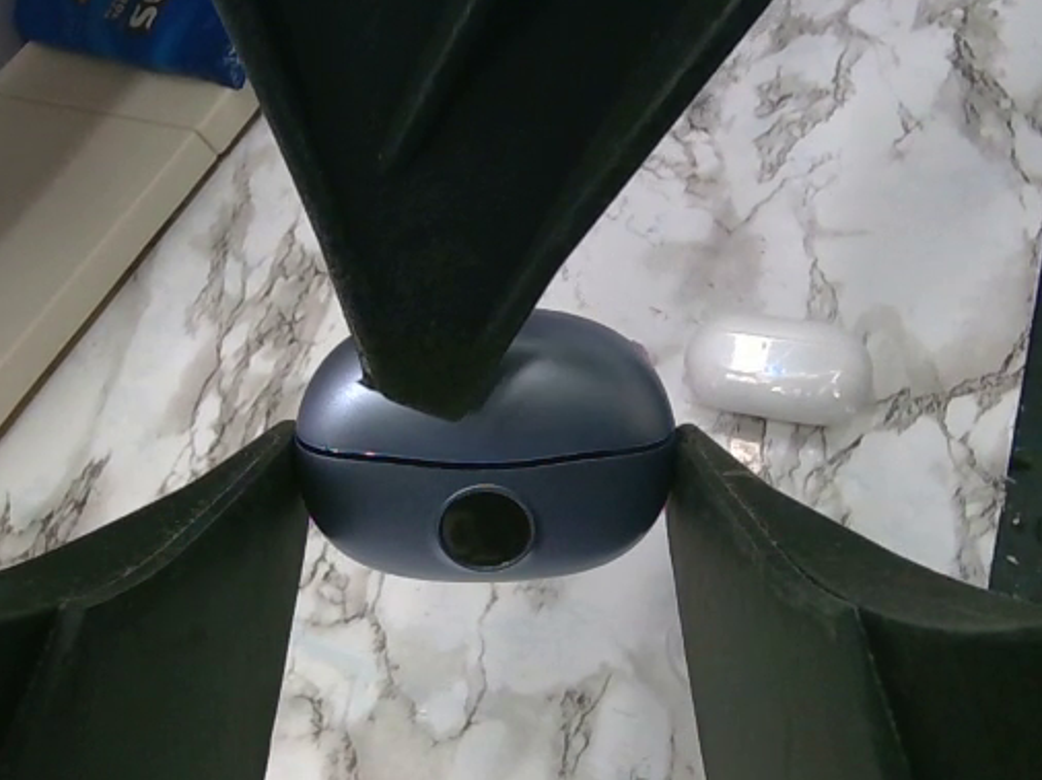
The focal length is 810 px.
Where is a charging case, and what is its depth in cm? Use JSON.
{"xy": [548, 480], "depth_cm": 12.6}
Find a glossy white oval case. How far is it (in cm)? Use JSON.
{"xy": [750, 365], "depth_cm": 29.5}
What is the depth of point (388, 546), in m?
0.13
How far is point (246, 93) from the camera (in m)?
0.49
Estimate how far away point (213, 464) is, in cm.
37.2
